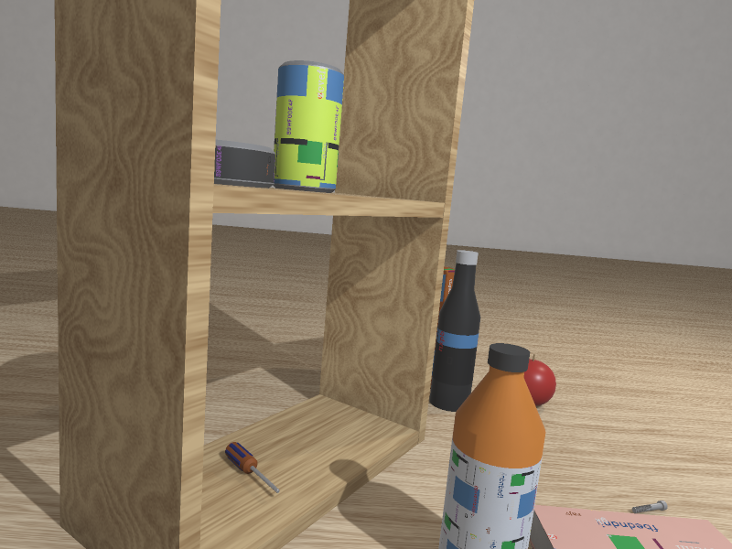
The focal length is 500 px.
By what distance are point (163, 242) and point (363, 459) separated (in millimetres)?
344

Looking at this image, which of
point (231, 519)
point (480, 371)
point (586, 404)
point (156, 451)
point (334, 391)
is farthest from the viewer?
point (480, 371)

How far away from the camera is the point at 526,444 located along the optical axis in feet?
1.19

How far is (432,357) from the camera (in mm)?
619

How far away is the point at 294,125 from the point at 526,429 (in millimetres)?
338

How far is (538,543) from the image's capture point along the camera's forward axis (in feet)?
1.46

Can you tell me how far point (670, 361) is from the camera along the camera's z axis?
42.81 inches

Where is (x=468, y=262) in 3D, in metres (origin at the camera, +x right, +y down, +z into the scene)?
(0.145, -0.017, 0.712)

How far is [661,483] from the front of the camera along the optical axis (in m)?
0.58

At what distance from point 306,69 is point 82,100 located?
20.2cm

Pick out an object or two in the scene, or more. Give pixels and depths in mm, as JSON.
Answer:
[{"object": "screwdriver", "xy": [245, 461], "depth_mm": 496}, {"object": "can", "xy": [307, 126], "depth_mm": 485}, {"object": "bottle", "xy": [457, 338], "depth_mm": 715}]

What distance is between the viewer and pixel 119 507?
0.37 meters

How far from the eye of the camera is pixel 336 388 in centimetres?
69.2

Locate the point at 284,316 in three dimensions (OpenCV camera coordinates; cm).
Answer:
(-19.2, 9.8, 118.3)

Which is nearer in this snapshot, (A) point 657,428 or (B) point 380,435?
(B) point 380,435

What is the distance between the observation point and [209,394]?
28.20 inches

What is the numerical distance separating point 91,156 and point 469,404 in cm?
32.9

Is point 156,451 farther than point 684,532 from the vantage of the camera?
No
